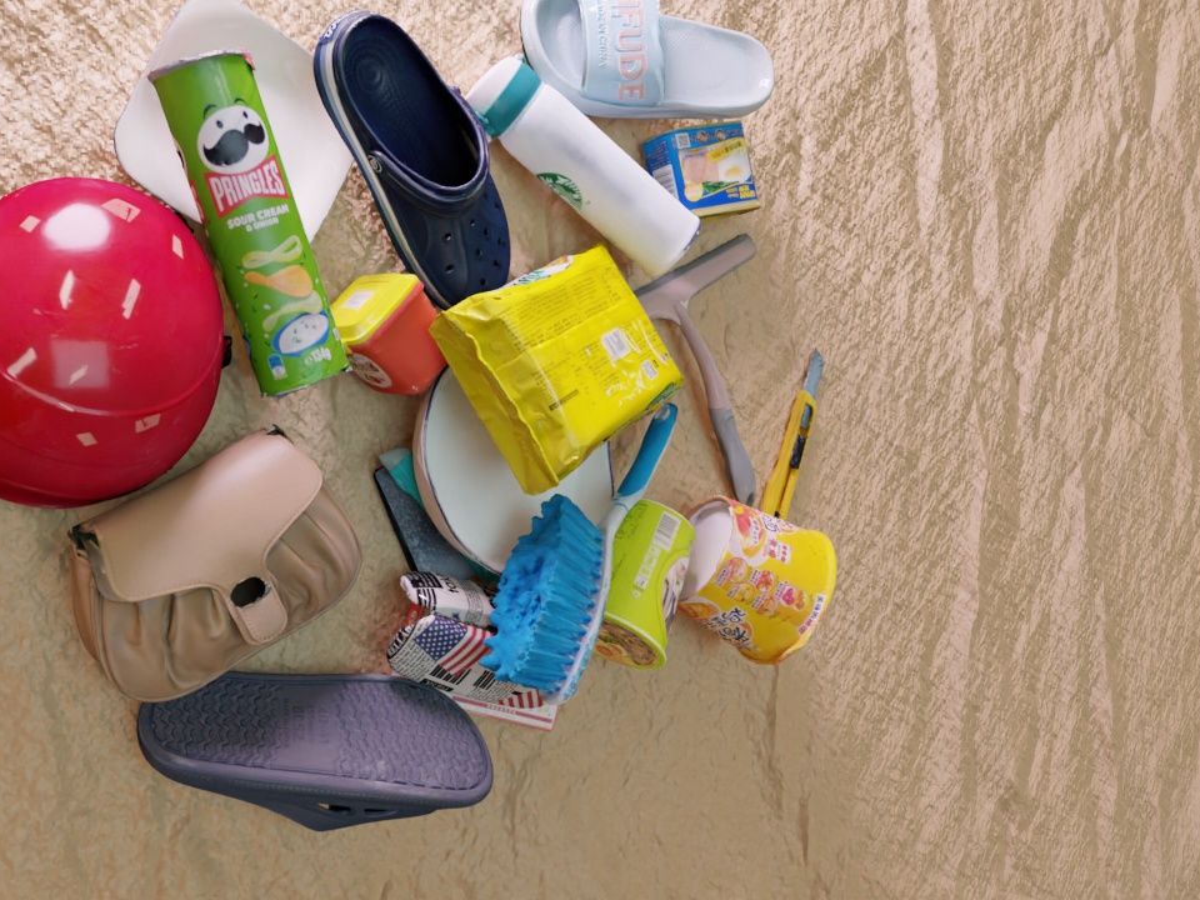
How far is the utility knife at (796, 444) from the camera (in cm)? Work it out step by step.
Edges: (817, 350), (772, 515)
Physical size across the line of sight: about 17.2 cm
Size in the image = sqrt((817 - 772)^2 + (515 - 350)^2) = 171 px
Focal length: about 1150 px
Distance from the camera = focal length * physical size / size in the image = 1150 * 17.2 / 171 = 115.7 cm
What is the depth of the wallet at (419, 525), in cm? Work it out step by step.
Edges: (390, 450), (465, 579)
Physical size across the line of sight: about 12.5 cm
Size in the image = sqrt((465 - 390)^2 + (579 - 450)^2) = 149 px
Distance from the camera = focal length * physical size / size in the image = 1150 * 12.5 / 149 = 96.5 cm
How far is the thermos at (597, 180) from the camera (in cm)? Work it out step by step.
Edges: (482, 77), (684, 255)
Physical size across the line of sight: about 23.0 cm
Size in the image = sqrt((684 - 482)^2 + (255 - 77)^2) = 269 px
Distance from the camera = focal length * physical size / size in the image = 1150 * 23.0 / 269 = 98.3 cm
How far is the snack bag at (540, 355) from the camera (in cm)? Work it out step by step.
Edges: (471, 295), (574, 470)
Physical size across the line of sight: about 16.4 cm
Size in the image = sqrt((574 - 471)^2 + (470 - 295)^2) = 203 px
Distance from the camera = focal length * physical size / size in the image = 1150 * 16.4 / 203 = 92.9 cm
